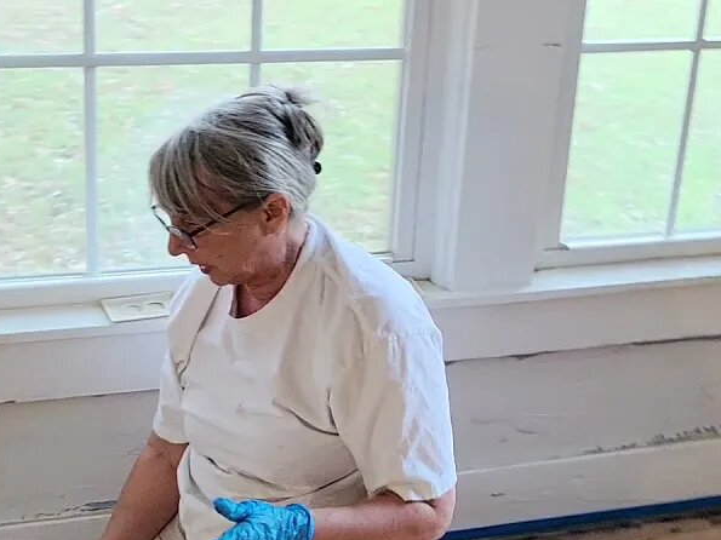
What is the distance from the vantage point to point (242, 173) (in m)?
1.62

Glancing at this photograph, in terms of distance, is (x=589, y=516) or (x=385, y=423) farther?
(x=589, y=516)

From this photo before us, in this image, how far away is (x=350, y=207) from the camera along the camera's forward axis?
2353 millimetres

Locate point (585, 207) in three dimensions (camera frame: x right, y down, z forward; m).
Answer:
(0.45, -0.13, 2.52)

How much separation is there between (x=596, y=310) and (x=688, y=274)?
22 centimetres

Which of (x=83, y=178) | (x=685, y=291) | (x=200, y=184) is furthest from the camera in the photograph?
(x=685, y=291)

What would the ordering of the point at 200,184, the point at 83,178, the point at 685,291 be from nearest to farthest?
the point at 200,184 → the point at 83,178 → the point at 685,291

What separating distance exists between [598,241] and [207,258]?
3.60 feet

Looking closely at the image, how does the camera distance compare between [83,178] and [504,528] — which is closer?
[83,178]

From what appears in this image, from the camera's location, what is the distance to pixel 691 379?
267cm

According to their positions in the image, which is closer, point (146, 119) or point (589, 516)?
point (146, 119)

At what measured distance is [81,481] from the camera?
2.23 meters

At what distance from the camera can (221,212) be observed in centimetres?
163

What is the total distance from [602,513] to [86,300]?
123 centimetres

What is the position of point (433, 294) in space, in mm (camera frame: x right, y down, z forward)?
(137, 47, 2335)

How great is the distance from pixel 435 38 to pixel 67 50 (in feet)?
2.18

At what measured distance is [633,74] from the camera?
8.02 ft

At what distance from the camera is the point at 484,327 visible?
239 cm

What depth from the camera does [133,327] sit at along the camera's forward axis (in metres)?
2.12

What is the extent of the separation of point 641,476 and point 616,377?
0.25m

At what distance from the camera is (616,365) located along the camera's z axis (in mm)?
2586

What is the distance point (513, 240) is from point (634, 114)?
1.21ft

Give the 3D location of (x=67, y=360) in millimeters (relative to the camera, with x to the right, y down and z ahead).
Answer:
(-507, 156, 2111)
